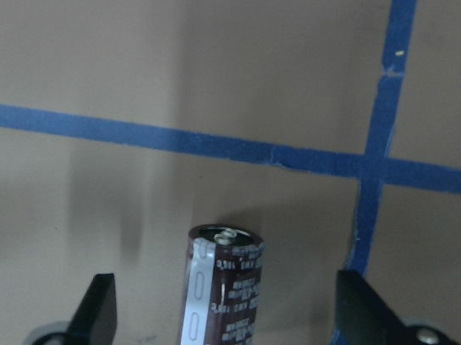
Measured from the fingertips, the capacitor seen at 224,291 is 2 cm away.
